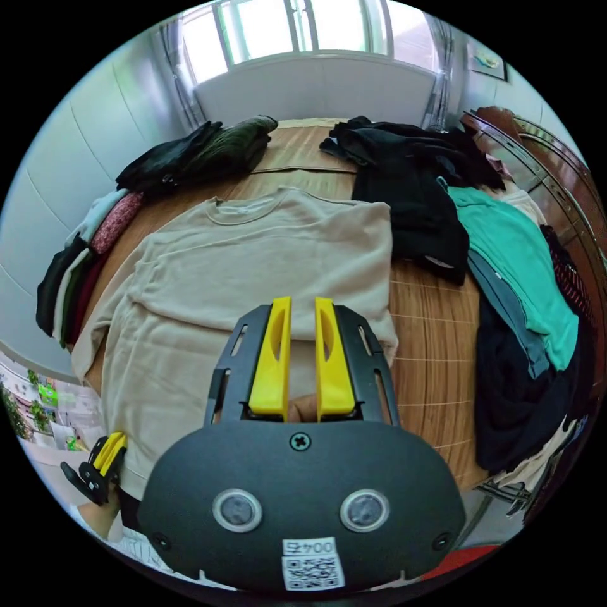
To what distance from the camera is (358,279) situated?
31.6 centimetres

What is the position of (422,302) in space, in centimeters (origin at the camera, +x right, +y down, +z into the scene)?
(23.3, -1.1, 30.4)

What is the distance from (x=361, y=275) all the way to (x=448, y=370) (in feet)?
0.825

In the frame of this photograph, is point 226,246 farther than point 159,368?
Yes

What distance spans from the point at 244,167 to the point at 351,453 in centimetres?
75.3

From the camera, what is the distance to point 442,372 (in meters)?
0.255

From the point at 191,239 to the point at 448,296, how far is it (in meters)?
0.642

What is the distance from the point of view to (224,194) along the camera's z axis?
1.588 ft

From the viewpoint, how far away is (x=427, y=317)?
29.3cm

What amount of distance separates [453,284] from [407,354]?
0.204 metres

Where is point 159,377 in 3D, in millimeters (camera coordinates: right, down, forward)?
(-294, 139, 270)

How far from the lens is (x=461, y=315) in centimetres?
28.5

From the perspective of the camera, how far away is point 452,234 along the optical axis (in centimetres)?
29.7

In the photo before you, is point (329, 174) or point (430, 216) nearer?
point (430, 216)

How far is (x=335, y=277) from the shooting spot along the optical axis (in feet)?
1.088

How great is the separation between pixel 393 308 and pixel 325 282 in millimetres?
139

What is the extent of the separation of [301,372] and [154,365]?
0.302 m

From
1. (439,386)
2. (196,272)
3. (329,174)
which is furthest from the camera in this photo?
(329,174)

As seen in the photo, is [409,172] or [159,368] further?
[409,172]

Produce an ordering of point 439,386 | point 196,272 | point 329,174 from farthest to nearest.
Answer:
1. point 329,174
2. point 196,272
3. point 439,386

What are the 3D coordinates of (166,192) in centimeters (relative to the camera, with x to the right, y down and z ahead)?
(-62.4, -52.4, 55.2)

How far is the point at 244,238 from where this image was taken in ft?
1.282

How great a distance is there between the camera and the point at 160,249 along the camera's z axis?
0.390 meters
